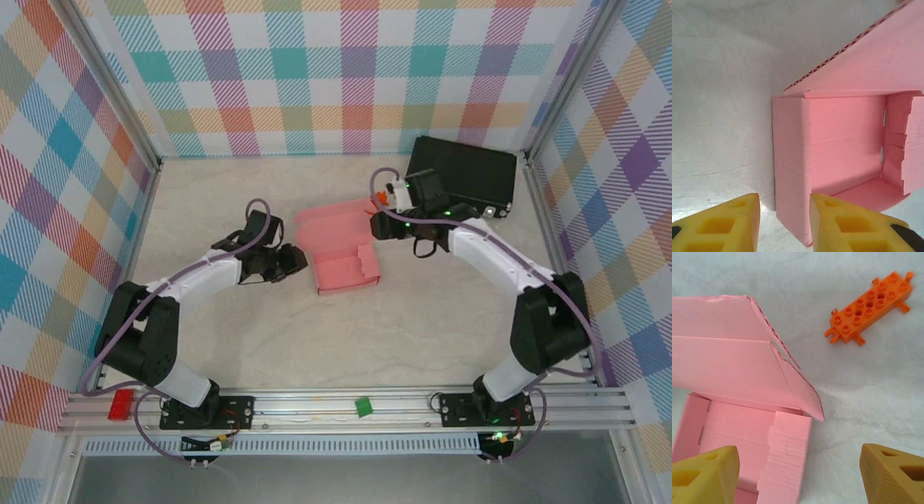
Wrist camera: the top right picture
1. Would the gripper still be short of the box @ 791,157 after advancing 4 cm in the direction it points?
Yes
